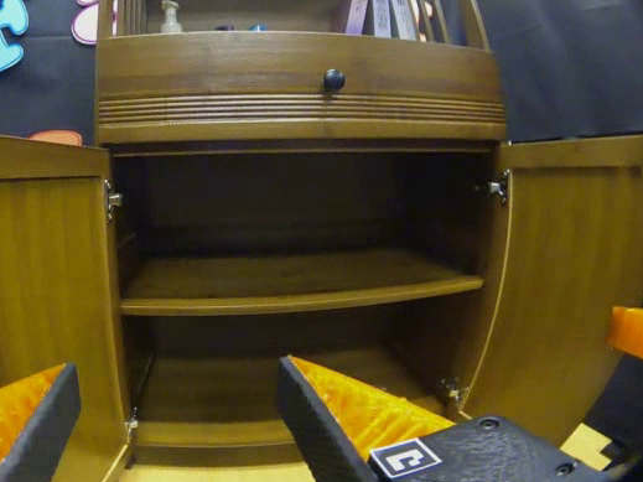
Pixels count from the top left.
Query: Point to an inner shelf.
Result: (294, 281)
Query: Depth to the spot at pixel (420, 278), please.
Result: 57.2 cm
Query: Where in the image do you see a wooden shoe cabinet, and how far from the camera (in centimeters)?
Result: (300, 102), 41.3 cm
Query: Is a small bottle visible? Write 1 for yes and 0 for no.
Result: 1
